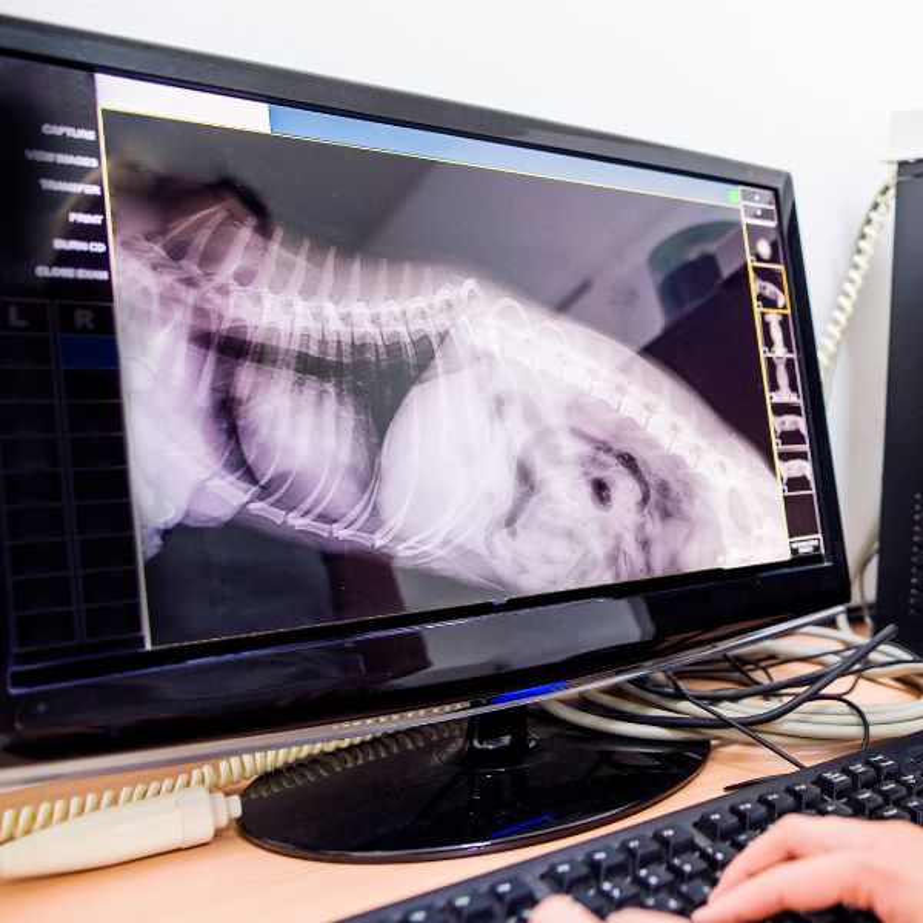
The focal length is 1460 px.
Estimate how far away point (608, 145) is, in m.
0.79
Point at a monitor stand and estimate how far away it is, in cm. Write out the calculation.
Pixel: (460, 789)
Opposite edges: (239, 822), (705, 757)
Apparent span = √((705 - 239)² + (822 - 757)²) = 471 px
Actual span ≈ 23.0 cm
Depth = focal length × actual span / apparent span = 1460 × 23.0 / 471 = 71.3 cm
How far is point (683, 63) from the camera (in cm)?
100.7
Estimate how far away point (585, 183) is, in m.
0.78
